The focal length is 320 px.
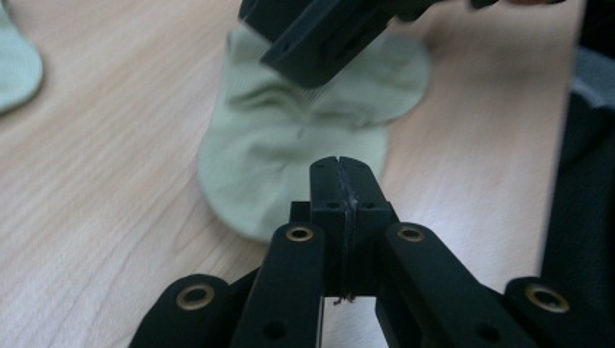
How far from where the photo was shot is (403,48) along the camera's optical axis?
0.176m

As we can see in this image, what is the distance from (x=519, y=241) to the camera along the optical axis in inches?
5.20

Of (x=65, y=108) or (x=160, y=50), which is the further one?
(x=160, y=50)

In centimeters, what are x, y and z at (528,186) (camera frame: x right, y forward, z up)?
(10.4, 14.7, -0.6)

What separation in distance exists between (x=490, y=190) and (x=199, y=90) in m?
0.144

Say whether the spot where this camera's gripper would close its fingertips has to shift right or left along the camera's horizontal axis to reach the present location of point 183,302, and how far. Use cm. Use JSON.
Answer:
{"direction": "left", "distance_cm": 3.2}

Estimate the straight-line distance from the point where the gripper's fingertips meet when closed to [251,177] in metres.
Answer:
0.030

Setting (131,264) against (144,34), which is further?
(144,34)

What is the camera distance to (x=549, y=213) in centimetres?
14.4

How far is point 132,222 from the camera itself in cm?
11.6

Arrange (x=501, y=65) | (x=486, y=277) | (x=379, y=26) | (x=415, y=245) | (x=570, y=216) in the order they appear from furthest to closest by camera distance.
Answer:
1. (x=501, y=65)
2. (x=570, y=216)
3. (x=486, y=277)
4. (x=379, y=26)
5. (x=415, y=245)

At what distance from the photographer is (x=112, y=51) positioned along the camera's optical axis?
0.509 feet

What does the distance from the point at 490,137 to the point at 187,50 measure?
0.529ft

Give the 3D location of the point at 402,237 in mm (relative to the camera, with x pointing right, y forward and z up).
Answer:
(21, 69, -14)

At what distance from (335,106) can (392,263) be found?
96mm

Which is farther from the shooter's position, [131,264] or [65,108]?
[65,108]

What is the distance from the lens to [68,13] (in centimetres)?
16.4

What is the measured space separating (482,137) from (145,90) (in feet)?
0.542

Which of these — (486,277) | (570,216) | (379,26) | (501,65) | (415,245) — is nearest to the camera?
(415,245)

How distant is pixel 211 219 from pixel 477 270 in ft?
0.347

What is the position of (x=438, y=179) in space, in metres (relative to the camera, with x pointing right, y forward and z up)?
(0.059, 0.142, -0.002)

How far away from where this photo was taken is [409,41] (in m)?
0.182

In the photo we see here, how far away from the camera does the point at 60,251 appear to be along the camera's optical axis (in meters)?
0.108

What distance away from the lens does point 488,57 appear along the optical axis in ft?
0.624

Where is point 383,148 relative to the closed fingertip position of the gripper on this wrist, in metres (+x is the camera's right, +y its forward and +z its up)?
(0.026, 0.032, 0.019)

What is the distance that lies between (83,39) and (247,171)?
0.120 m

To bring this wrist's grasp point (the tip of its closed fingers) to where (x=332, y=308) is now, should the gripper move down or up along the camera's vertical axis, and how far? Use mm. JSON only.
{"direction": "down", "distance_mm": 39}
